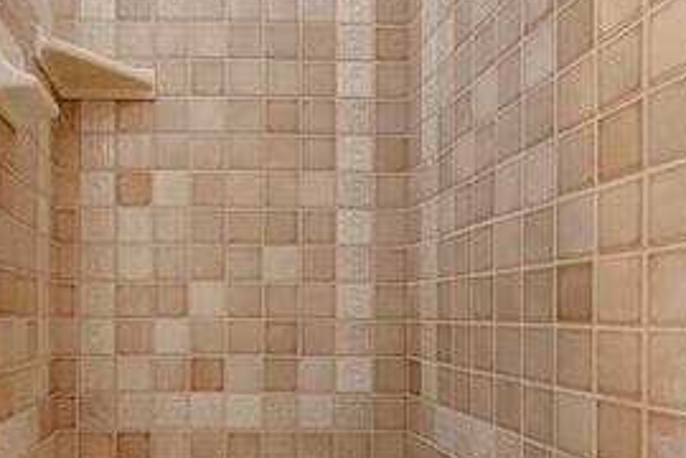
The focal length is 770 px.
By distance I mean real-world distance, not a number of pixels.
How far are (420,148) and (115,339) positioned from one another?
83 centimetres

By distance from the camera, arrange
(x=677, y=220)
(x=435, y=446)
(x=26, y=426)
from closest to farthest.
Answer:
(x=677, y=220)
(x=26, y=426)
(x=435, y=446)

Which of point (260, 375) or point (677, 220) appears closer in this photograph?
point (677, 220)

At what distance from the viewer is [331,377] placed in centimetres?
184

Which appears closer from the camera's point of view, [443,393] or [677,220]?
[677,220]

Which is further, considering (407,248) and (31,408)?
(407,248)

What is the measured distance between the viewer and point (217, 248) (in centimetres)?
181

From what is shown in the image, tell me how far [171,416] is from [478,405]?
756 millimetres

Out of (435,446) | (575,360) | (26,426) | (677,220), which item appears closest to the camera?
(677,220)

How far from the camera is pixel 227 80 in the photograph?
73.3 inches

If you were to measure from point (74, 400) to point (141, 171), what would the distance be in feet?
1.85

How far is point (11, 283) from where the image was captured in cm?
129

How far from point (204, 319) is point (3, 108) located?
2.45 ft

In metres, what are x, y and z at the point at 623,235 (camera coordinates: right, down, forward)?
(0.30, 0.01, 0.92)

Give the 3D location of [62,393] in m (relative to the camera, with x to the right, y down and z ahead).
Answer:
(-0.66, 0.38, 1.70)

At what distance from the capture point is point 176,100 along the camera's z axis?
6.03ft

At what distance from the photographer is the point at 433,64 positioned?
1.76 m

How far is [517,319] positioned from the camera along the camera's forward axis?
123 centimetres

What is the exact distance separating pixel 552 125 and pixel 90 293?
1.11 m

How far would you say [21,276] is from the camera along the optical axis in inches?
54.2

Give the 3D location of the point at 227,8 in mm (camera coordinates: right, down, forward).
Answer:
(-286, -514, 1884)

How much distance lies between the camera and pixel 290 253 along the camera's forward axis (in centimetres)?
185

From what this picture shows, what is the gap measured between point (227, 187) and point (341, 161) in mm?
282
